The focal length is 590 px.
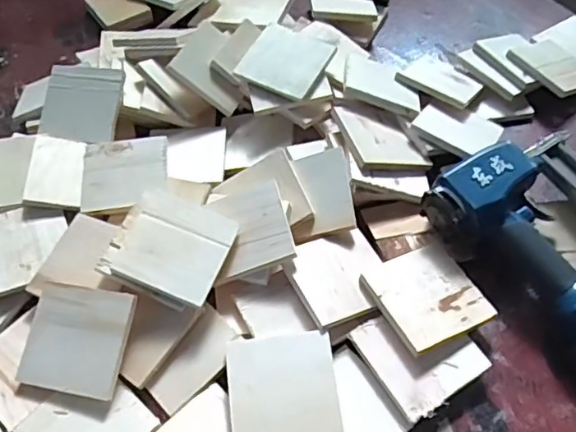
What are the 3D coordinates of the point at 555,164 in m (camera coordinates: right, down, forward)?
(0.260, -0.050, 0.579)

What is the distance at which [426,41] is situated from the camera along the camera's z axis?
2.602ft

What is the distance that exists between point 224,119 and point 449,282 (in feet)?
1.072

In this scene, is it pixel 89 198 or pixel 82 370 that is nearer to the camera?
pixel 82 370

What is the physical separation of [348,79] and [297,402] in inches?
14.36

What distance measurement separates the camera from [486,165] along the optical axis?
1.837 feet

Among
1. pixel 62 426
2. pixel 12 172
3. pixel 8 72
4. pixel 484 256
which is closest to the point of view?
pixel 62 426

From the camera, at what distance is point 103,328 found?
1.650ft

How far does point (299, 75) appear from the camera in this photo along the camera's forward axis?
662 millimetres

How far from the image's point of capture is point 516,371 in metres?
0.520

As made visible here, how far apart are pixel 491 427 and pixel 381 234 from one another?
20.5 cm

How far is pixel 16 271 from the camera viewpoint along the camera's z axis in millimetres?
563

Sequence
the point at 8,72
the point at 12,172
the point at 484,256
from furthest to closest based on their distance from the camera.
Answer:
1. the point at 8,72
2. the point at 12,172
3. the point at 484,256

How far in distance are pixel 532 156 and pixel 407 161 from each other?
0.399ft

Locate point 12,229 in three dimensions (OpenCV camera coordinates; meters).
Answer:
(-0.276, 0.014, 0.588)

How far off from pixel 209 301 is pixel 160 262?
62 millimetres

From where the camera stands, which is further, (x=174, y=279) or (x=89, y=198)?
(x=89, y=198)

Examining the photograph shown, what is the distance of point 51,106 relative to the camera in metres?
0.668

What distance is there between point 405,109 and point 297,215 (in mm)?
183

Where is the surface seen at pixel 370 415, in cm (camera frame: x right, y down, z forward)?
(6.9, 16.7, 49.1)

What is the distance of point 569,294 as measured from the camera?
1.681 ft

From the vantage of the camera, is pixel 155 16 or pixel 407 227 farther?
pixel 155 16

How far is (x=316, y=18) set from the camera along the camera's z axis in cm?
79.7
